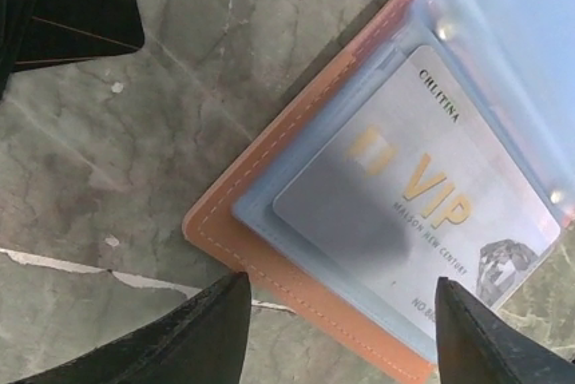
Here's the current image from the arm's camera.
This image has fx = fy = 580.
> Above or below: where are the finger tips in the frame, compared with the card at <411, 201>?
Below.
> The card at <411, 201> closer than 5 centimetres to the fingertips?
Yes.
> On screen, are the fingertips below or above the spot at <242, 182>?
Below.
